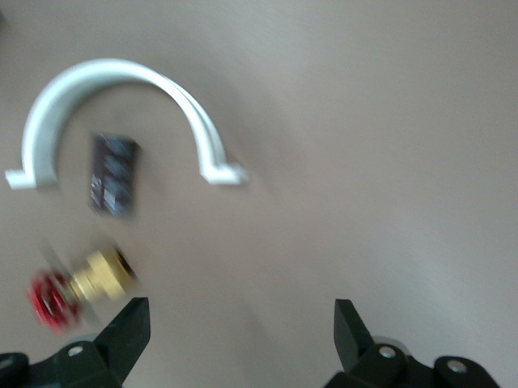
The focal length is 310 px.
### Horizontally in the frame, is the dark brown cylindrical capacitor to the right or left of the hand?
left

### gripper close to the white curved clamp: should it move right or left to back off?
right

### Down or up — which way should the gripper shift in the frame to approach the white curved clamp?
up

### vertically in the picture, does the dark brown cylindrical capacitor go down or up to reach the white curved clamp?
up

